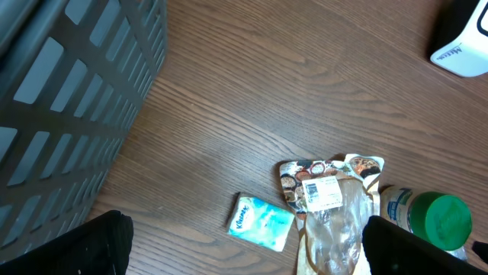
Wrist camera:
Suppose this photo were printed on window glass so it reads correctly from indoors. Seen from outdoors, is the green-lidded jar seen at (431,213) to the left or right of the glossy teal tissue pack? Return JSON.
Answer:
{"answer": "left"}
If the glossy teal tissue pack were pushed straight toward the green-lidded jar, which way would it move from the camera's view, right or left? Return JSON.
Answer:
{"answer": "right"}
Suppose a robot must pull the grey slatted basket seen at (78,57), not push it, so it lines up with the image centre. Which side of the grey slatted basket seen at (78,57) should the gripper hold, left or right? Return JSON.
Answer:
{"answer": "right"}
